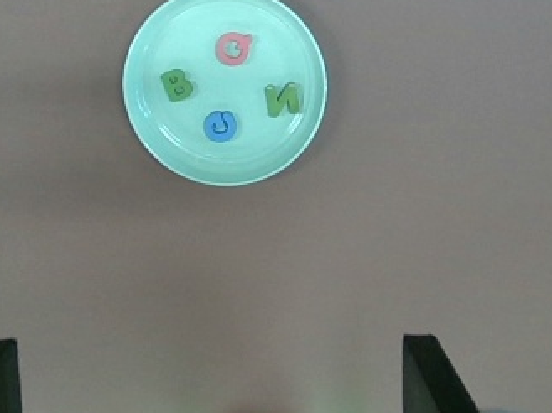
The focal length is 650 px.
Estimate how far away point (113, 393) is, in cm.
74.2
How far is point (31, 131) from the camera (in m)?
0.677
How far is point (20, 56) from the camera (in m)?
0.659
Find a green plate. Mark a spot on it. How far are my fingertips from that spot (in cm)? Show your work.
Where the fingertips would meet: pixel (210, 348), depth ≈ 16.4 cm
Green plate: pixel (225, 79), depth ≈ 64.9 cm
Ahead = object depth - fingertip depth = 64.9 - 16.4 = 48.5 cm
Right of the fingertips ≈ -1.7 cm
Down from the fingertips ≈ -9.2 cm
Total distance = √(ahead² + right² + down²) = √(48.5² + (-1.7)² + (-9.2)²) = 49.4 cm
